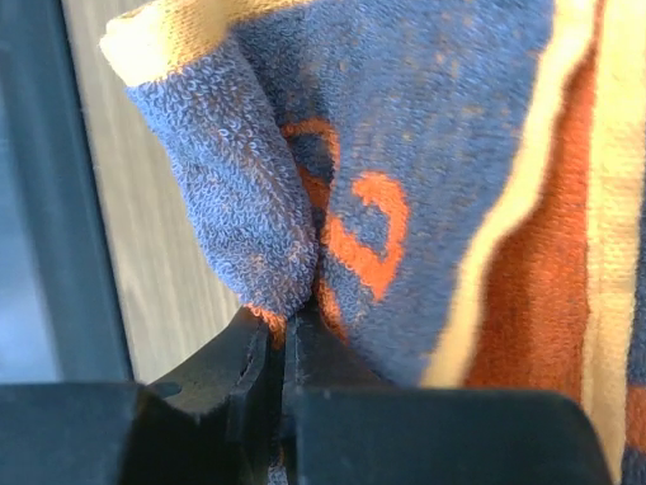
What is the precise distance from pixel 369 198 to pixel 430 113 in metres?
0.02

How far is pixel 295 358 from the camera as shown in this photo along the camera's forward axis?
0.09 metres

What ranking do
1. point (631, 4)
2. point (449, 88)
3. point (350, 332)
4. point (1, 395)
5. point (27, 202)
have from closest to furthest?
1. point (1, 395)
2. point (631, 4)
3. point (449, 88)
4. point (350, 332)
5. point (27, 202)

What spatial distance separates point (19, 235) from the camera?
0.39 metres

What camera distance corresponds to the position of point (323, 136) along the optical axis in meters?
0.12

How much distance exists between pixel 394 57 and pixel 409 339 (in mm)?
58

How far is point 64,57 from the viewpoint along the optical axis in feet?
0.84

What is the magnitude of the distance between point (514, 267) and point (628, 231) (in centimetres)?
2.0

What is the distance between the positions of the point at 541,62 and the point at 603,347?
0.05 metres

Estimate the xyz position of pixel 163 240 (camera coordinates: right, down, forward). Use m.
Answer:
(-0.071, -0.001, 0.220)

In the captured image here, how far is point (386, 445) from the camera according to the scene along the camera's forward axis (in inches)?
1.26

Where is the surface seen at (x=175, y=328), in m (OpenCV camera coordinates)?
(-0.068, 0.039, 0.229)

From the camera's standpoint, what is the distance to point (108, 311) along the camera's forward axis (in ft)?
0.93

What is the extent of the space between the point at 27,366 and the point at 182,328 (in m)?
0.34

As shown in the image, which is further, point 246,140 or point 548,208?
point 246,140

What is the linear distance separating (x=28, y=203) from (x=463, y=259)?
1.152 feet

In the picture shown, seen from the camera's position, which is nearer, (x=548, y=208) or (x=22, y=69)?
(x=548, y=208)

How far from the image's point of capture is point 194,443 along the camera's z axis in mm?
46

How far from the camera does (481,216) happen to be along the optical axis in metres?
0.10

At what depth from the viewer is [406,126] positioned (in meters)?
0.10

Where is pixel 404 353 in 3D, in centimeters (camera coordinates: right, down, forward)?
(1.7, 2.3, 10.7)

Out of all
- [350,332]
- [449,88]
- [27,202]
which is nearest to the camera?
[449,88]

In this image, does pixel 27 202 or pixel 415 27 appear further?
pixel 27 202
